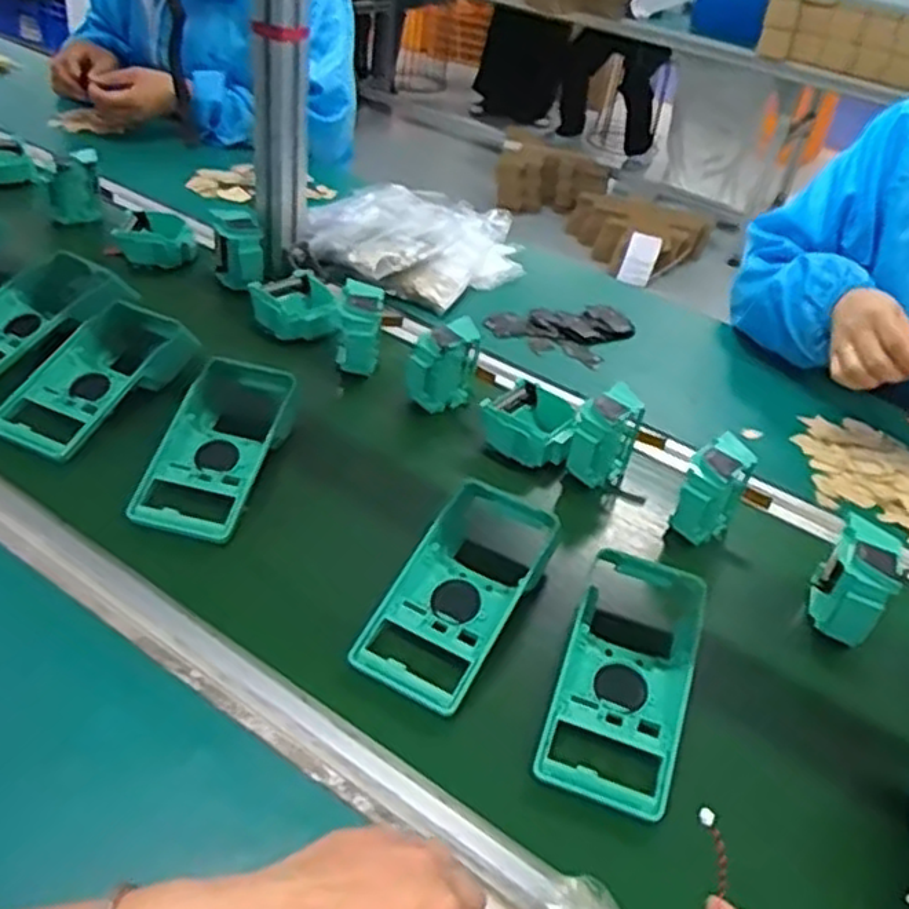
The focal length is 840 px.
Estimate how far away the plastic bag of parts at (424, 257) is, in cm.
98.9
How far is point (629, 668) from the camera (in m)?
0.534
